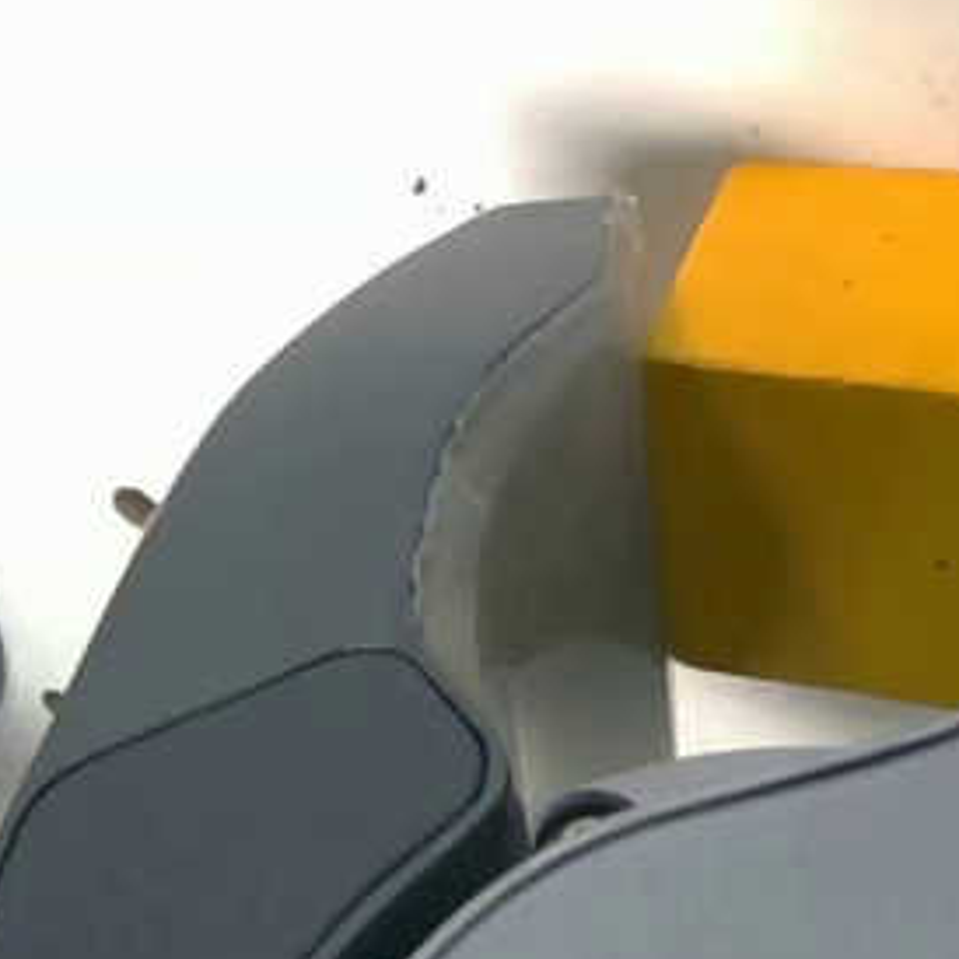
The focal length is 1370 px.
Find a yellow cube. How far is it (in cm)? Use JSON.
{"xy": [876, 425], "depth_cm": 11.8}
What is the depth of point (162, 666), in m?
0.08
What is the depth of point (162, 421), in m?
0.21
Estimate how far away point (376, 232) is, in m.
0.17
